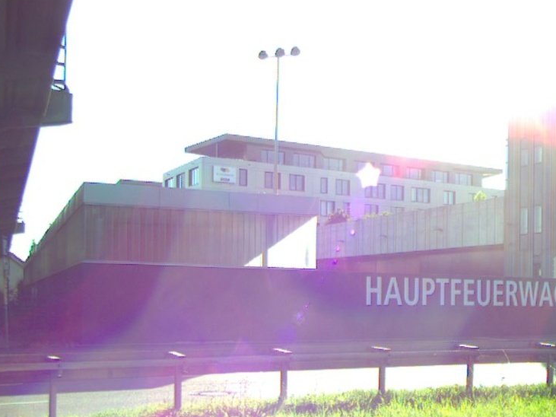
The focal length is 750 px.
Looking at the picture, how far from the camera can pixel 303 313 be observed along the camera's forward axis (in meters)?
26.5

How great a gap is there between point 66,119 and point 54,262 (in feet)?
35.2

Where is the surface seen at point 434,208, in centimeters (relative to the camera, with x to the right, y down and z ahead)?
(1312, 9, 6207)

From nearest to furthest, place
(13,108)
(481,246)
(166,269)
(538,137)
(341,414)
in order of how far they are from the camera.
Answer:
(341,414), (13,108), (166,269), (538,137), (481,246)

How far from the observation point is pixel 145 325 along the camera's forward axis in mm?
23797

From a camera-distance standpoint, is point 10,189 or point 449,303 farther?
point 10,189

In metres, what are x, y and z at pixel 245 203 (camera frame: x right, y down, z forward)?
(-1.06, -0.12, 25.73)

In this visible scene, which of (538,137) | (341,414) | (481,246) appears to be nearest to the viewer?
(341,414)

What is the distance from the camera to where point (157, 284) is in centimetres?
2409

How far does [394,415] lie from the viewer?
7.02 metres

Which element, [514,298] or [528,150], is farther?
[528,150]

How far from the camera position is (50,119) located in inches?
911

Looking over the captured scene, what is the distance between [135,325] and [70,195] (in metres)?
4.98

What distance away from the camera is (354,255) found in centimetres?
7766

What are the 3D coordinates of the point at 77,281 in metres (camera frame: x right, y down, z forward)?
(-6.06, 2.17, 23.02)

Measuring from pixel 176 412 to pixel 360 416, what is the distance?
2.00 m

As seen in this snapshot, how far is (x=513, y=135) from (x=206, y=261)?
35.9 m

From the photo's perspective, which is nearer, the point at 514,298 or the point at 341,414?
the point at 341,414

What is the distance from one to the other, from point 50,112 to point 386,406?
17533 mm

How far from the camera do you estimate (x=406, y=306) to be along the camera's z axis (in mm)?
28471

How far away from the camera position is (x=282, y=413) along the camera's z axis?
25.3 feet

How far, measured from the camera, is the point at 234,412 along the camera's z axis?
789cm

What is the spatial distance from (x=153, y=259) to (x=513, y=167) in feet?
121
